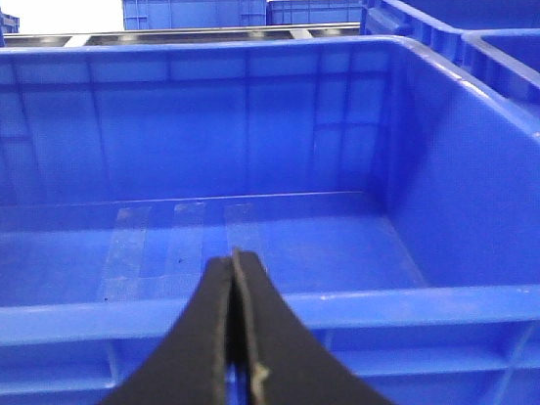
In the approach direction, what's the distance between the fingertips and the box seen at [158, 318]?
0.017 m
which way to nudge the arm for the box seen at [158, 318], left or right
left
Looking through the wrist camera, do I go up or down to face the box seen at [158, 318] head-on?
down
